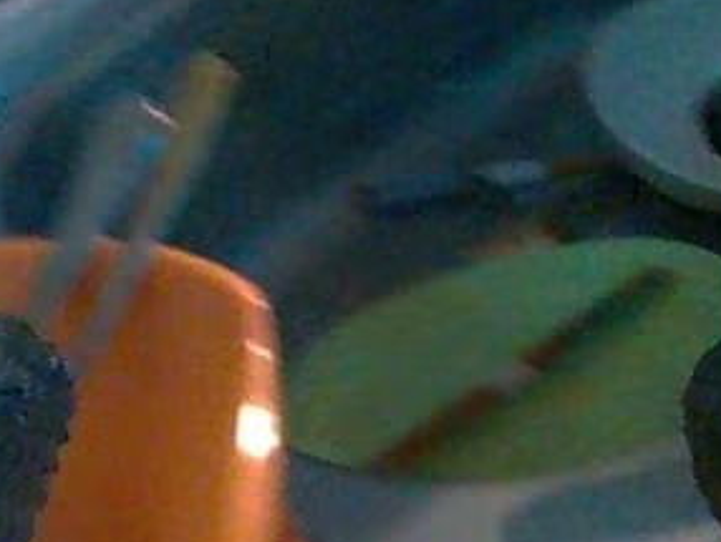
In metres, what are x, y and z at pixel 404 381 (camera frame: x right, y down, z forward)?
(0.020, 0.051, 0.466)

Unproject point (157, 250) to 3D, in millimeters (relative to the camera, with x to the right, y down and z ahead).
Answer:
(-41, -4, 203)

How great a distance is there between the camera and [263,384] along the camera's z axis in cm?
17.0

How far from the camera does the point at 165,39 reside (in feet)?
1.608

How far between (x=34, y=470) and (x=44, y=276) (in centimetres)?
12.9

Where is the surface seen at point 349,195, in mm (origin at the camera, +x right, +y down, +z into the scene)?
(-7, -44, 603)

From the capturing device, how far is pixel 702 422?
0.102 m

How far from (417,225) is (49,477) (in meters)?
0.483

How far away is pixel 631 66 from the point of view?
56.3cm

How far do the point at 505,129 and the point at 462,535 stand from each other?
412mm

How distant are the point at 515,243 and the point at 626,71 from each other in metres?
0.112

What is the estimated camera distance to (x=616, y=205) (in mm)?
543

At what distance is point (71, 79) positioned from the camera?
459 mm

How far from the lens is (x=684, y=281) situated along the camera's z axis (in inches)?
18.50

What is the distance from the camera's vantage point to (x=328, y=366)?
48.8cm

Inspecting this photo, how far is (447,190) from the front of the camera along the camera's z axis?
0.580 m
